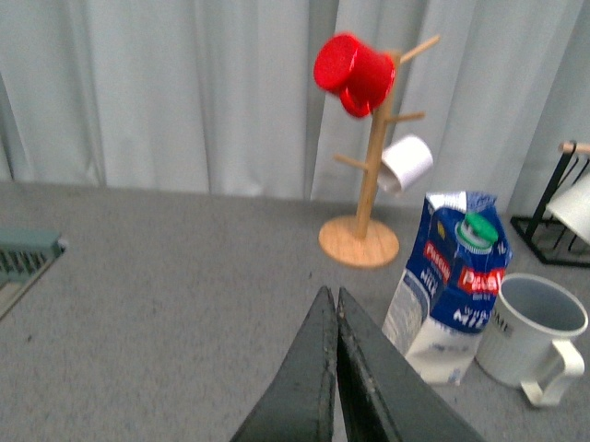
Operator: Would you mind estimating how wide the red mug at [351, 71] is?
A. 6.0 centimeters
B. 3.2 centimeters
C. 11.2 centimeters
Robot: A
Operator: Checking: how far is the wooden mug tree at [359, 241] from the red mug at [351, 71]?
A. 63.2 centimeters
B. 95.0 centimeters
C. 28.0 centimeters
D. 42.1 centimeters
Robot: C
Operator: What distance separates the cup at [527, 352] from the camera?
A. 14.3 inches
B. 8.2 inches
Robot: A
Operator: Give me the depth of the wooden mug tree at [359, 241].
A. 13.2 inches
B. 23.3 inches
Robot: B
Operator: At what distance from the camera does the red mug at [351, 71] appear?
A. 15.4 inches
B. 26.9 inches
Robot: A
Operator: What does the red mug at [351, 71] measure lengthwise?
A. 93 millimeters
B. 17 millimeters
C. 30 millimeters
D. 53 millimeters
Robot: A
